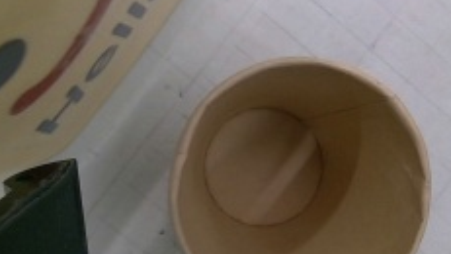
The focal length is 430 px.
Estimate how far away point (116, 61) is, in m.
0.15
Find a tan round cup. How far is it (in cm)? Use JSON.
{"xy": [299, 188], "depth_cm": 19.6}
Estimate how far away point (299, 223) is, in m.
0.19
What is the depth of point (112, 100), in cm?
18.6
